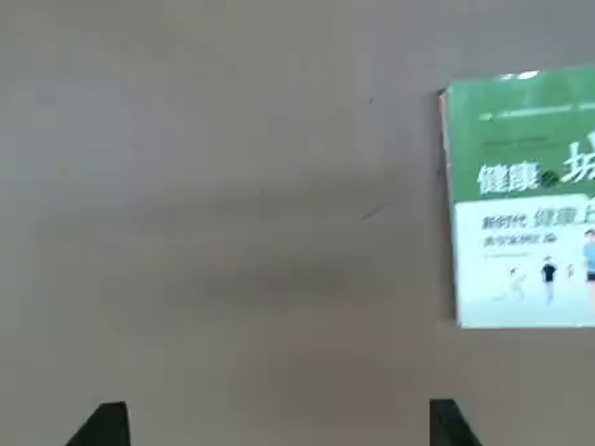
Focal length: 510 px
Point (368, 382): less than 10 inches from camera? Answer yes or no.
no
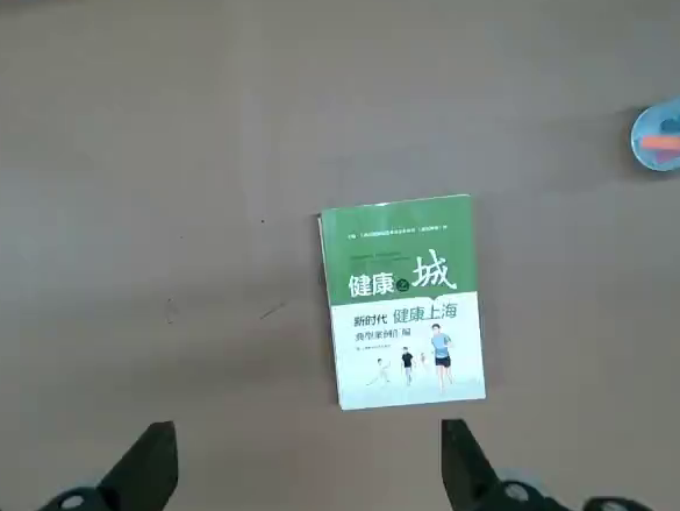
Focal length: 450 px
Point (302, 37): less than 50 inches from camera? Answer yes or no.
yes
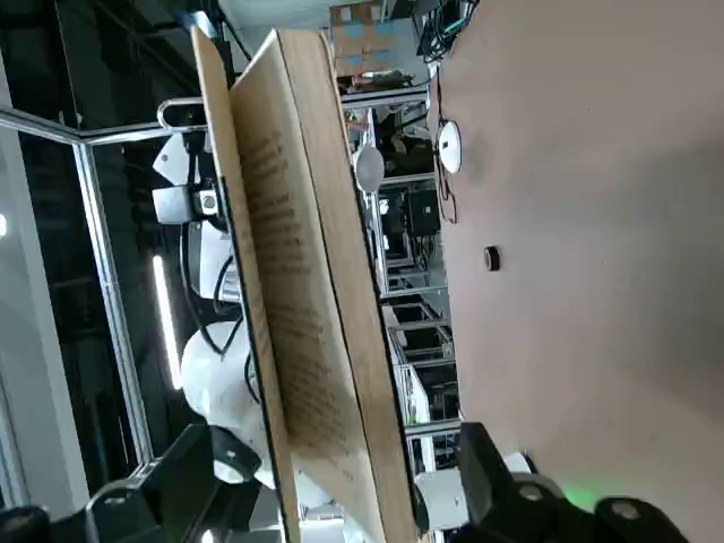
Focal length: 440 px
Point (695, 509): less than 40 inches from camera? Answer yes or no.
yes
